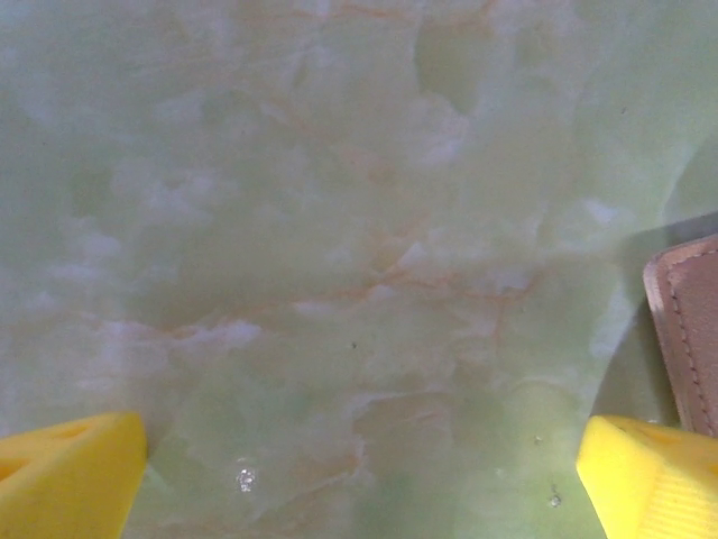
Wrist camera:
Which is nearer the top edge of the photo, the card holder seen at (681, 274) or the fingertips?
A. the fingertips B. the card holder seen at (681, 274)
B.
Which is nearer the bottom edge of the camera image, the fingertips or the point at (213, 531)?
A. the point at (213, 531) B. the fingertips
A.
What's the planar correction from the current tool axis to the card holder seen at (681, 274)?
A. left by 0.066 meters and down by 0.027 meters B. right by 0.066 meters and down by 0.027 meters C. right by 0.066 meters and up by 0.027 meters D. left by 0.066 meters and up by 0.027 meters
C.
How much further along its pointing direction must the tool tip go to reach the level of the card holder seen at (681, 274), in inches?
0.5 inches
